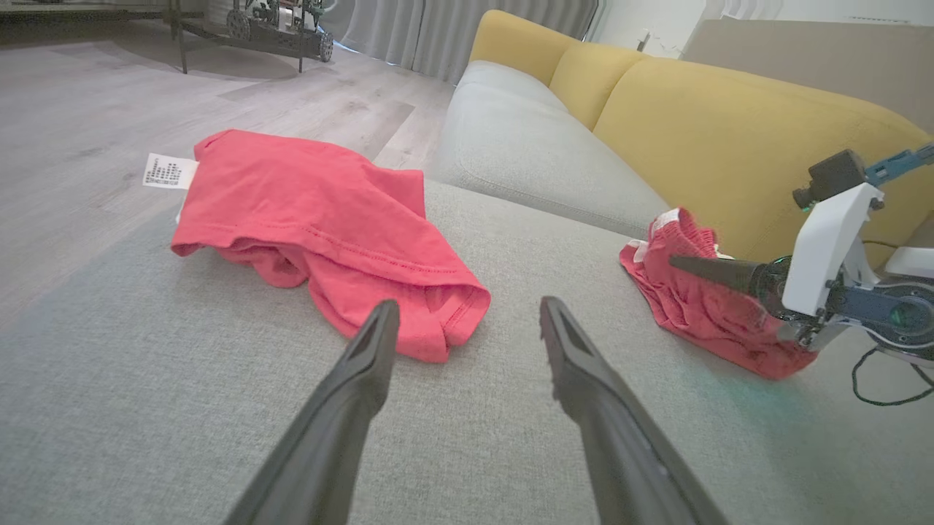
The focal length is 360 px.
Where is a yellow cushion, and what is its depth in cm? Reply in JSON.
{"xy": [595, 64], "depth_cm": 165.8}
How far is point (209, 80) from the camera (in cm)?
151.1
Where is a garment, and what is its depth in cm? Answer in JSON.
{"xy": [306, 214], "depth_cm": 23.6}
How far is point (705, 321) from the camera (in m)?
0.316
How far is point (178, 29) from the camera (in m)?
1.606
